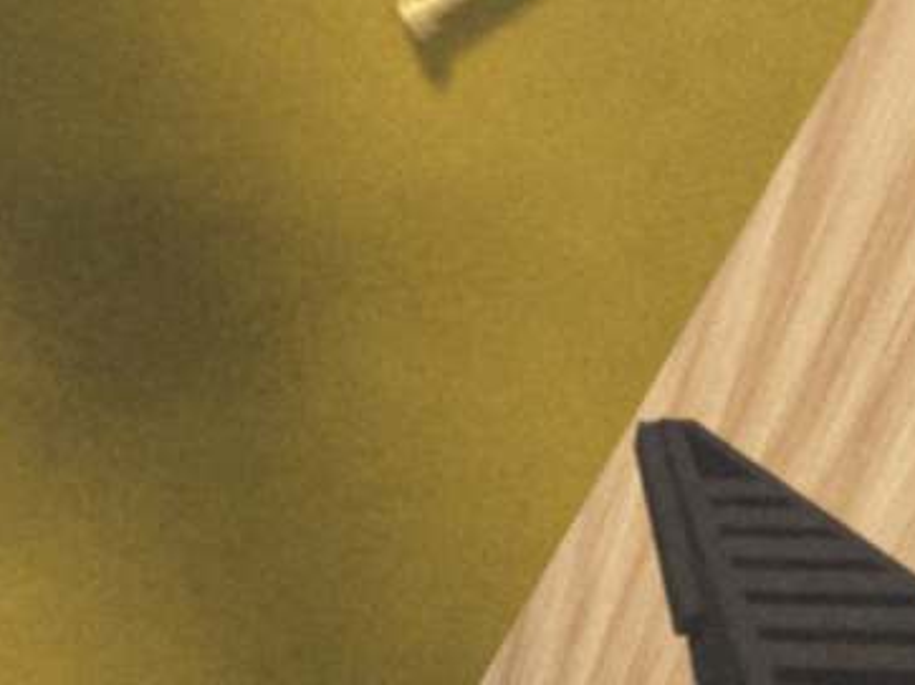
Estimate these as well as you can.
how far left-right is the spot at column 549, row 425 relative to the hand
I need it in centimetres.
4.0 centimetres right, more or less.
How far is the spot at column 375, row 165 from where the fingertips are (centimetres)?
Approximately 7.9 centimetres.
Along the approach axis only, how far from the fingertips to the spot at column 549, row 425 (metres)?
It's 0.072 metres.
